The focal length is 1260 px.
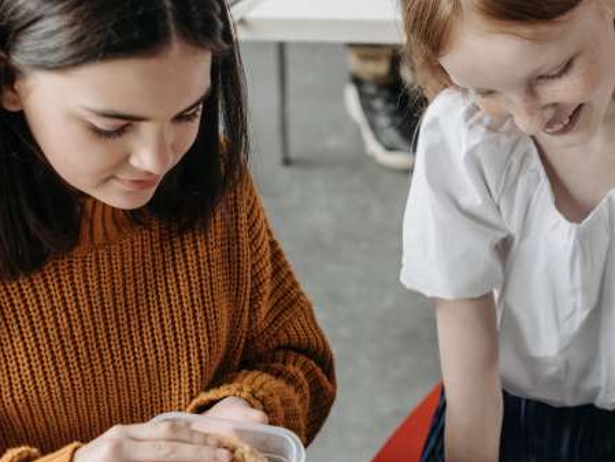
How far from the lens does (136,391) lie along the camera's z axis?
133 centimetres

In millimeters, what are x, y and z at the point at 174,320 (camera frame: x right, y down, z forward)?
(-136, 92, 1303)

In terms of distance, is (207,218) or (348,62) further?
(348,62)

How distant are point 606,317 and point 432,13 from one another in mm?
445

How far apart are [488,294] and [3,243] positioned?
0.52 m

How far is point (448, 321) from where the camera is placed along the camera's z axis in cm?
137

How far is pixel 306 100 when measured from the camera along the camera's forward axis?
303 cm

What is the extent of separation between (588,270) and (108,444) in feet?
1.90

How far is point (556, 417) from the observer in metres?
1.50

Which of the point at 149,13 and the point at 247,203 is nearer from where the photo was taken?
the point at 149,13

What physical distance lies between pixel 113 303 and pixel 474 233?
380mm

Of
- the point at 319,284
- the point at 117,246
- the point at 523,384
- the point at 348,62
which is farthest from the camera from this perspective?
the point at 348,62

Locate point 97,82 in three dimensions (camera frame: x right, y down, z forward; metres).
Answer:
(-0.17, -0.12, 1.03)

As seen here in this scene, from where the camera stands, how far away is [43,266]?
3.98 feet

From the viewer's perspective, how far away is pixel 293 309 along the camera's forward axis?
4.55 feet

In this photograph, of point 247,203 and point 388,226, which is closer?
point 247,203

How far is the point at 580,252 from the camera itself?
1.33m

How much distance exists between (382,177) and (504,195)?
1.46 meters

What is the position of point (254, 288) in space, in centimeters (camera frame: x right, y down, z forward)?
(-6, 6, 135)

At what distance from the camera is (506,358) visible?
58.0 inches

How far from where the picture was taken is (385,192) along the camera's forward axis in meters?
2.75

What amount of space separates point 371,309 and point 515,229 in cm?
116

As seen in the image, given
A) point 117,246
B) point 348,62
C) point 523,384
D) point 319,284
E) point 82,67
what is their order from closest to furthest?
point 82,67 < point 117,246 < point 523,384 < point 319,284 < point 348,62
